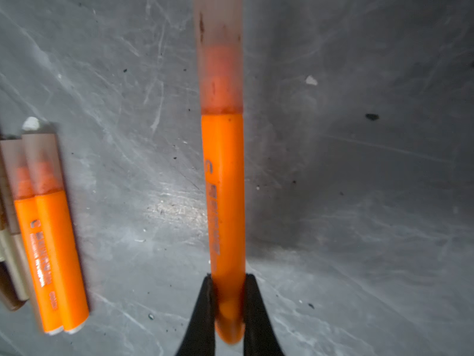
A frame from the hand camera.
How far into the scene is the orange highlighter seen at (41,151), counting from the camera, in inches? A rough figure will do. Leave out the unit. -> 5
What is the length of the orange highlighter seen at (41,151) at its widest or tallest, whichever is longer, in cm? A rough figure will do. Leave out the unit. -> 13
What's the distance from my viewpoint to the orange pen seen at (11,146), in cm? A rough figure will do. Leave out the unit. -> 12
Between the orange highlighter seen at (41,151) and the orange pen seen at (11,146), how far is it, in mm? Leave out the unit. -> 18
